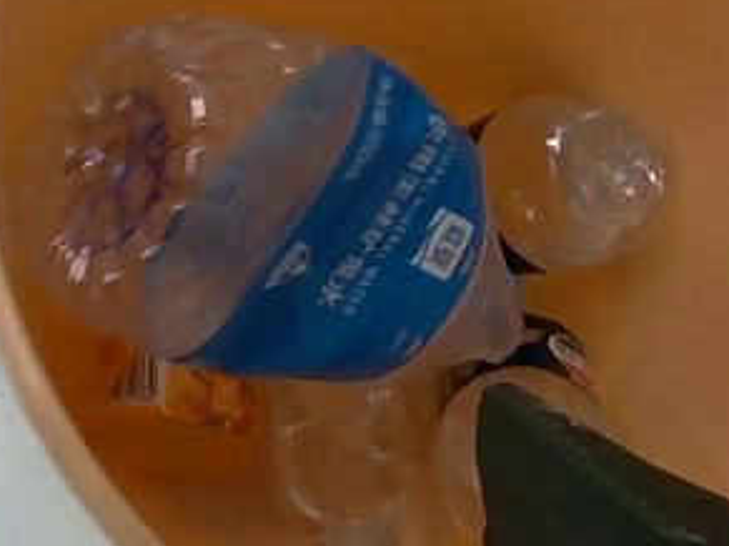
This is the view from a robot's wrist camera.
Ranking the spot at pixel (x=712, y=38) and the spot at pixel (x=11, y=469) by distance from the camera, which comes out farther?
It's the spot at pixel (x=11, y=469).
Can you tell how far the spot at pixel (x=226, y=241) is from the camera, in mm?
Depth: 182 mm.
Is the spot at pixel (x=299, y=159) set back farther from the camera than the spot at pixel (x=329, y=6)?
no
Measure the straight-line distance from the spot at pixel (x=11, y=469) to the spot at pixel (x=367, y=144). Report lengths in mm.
Straight line: 251 mm.
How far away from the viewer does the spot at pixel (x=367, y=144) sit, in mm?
195 mm.
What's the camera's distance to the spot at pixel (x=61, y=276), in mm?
Maybe 185 mm.
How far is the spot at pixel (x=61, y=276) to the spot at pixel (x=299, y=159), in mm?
Looks like 51 mm.
